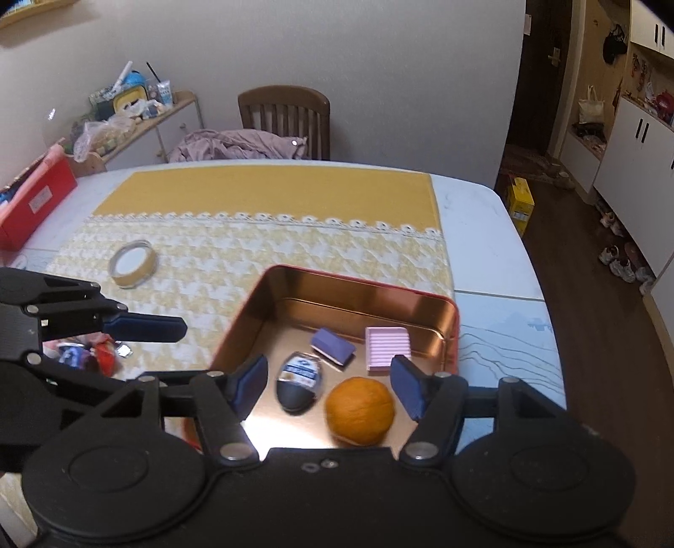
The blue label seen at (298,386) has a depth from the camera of 25.4cm.
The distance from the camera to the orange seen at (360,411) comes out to 20.5cm.
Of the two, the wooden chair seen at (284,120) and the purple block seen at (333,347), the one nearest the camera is the purple block.
